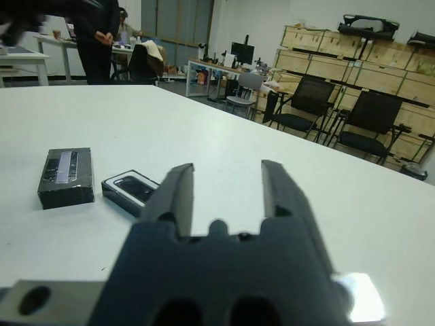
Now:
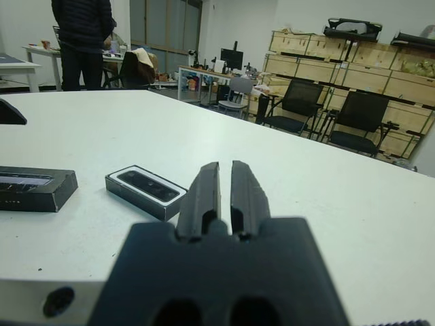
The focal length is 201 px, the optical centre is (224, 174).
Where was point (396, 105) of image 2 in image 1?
[409, 107]
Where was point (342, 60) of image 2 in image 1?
[356, 59]
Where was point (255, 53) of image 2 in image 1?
[266, 48]
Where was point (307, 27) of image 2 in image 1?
[320, 23]
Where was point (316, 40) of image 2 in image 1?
[330, 36]
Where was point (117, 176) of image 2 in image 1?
[114, 182]
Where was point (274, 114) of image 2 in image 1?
[282, 112]
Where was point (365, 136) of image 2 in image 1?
[375, 138]
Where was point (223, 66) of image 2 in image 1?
[233, 61]
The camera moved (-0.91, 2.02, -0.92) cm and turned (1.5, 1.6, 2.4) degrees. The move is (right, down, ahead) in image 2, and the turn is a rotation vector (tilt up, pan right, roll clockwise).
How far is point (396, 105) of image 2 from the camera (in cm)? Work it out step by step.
Same point in image 1: (409, 107)
Lens distortion: small
With the camera's turn undone = (409, 107) rotated by (-1.5, -1.6, -2.4) degrees = (395, 107)
Shift in y = 107 - 105 = 2 px, too small to triangulate
Depth by eye ≈ 219.2 cm
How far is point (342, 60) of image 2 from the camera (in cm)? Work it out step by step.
Same point in image 1: (356, 59)
Lens distortion: small
With the camera's turn undone = (356, 59) rotated by (-1.5, -1.6, -2.4) degrees = (342, 63)
Shift in y = 63 - 60 = 3 px, too small to triangulate
Depth by eye ≈ 243.2 cm
